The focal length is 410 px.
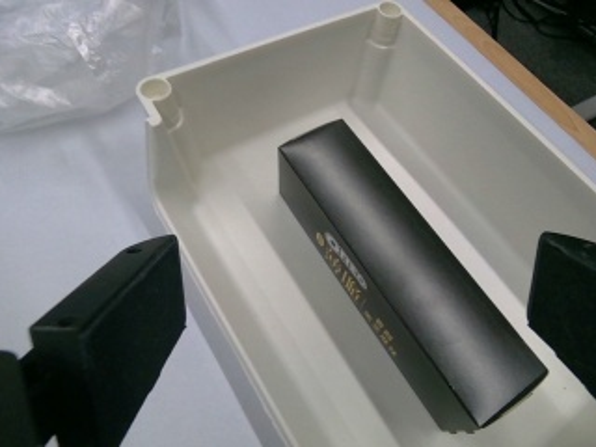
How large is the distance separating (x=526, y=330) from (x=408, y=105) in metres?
0.185

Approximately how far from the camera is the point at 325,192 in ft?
0.763

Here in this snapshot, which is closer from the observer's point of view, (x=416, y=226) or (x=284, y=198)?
(x=416, y=226)

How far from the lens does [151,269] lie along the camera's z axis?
80 millimetres

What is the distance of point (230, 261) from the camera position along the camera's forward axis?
0.881 ft

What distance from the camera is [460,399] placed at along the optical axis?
0.605ft

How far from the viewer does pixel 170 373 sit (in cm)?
23.5

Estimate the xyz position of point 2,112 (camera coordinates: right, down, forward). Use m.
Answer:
(-0.186, -0.070, 0.264)

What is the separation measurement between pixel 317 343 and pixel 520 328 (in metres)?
0.138

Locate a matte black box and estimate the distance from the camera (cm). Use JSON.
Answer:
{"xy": [405, 280], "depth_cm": 21.0}

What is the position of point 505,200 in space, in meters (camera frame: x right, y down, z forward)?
(0.143, -0.016, 0.271)

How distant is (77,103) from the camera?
267 millimetres

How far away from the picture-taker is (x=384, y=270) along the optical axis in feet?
0.696

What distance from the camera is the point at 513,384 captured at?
18.6 centimetres

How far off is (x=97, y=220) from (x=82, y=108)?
0.076 meters

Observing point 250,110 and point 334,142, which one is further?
point 250,110

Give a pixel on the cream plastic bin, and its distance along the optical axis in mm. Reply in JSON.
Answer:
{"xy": [168, 198], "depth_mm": 265}

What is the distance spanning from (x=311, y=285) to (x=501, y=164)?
0.492ft

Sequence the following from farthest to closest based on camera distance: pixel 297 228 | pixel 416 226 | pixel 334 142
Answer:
pixel 297 228 → pixel 334 142 → pixel 416 226
